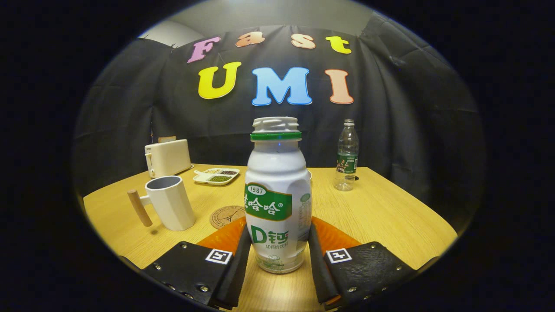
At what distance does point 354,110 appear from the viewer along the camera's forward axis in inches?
30.90

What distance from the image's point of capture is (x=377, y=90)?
2.198ft

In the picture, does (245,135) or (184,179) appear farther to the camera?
(245,135)

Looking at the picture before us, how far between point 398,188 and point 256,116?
838 mm

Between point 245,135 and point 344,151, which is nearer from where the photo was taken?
point 344,151

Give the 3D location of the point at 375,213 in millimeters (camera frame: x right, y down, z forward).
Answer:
(204, 130, 239)

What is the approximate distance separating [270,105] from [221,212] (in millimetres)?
753

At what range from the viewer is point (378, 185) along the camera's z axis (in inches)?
15.17

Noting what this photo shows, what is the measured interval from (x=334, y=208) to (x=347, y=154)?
0.174 meters

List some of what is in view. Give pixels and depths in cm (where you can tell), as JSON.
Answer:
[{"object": "clear water bottle", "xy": [347, 156]}, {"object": "cream toaster", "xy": [168, 157], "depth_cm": 48.4}, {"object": "divided dish", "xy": [217, 176], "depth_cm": 48.0}, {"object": "round coaster", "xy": [226, 216], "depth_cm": 25.3}, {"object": "cup", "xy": [170, 202], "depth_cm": 17.4}]

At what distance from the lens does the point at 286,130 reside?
9.7cm

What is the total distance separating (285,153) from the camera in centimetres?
9.6

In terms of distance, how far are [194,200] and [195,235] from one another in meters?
0.157

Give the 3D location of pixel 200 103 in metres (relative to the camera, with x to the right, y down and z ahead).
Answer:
(-0.585, -0.477, 0.828)

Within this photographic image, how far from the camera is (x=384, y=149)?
713 millimetres

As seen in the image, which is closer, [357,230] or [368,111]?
[357,230]

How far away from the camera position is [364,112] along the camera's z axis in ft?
2.563

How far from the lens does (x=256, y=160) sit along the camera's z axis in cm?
9.7
